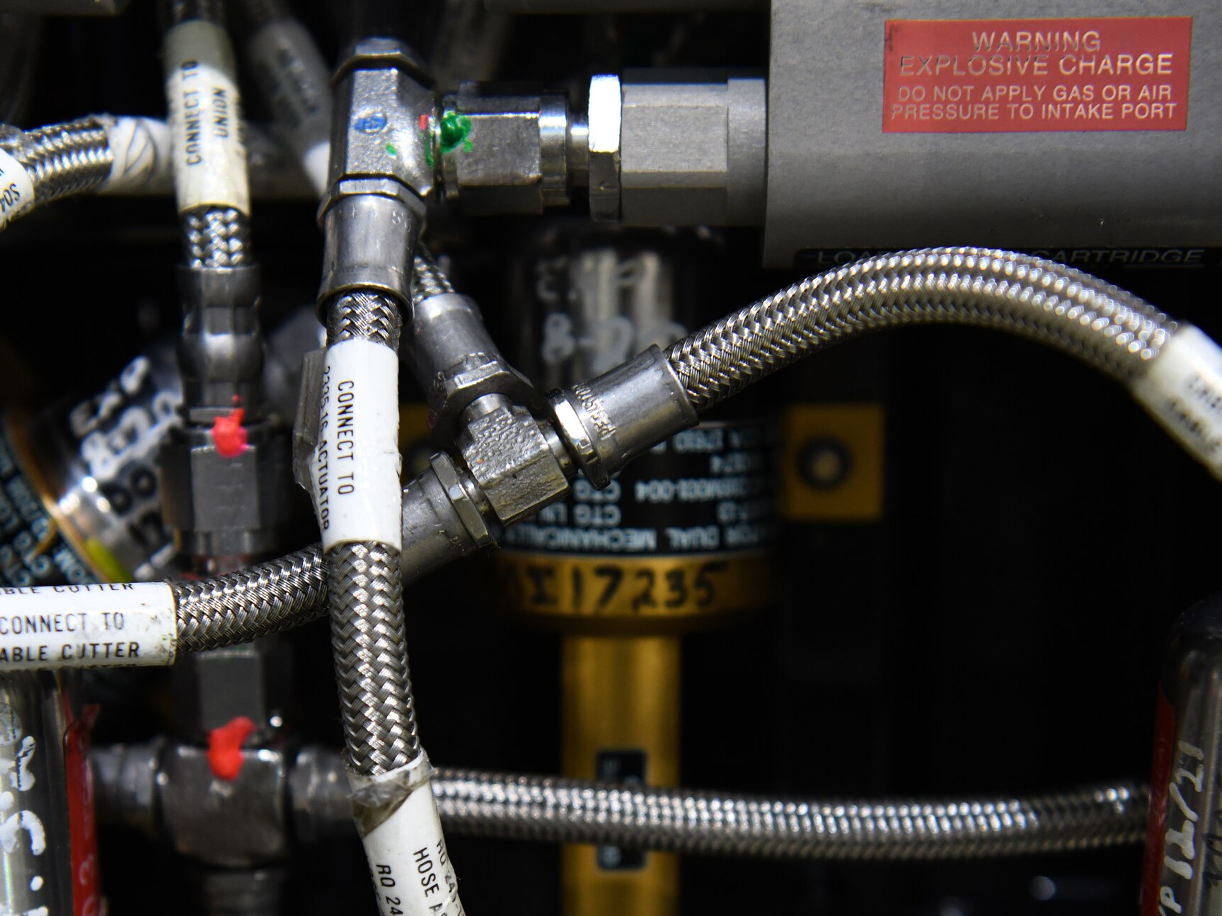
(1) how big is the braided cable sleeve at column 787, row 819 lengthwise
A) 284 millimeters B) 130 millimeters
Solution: B) 130 millimeters
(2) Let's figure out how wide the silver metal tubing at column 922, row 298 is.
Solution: 11 millimeters
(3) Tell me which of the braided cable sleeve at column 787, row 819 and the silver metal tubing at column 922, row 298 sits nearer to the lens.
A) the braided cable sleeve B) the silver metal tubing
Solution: B) the silver metal tubing
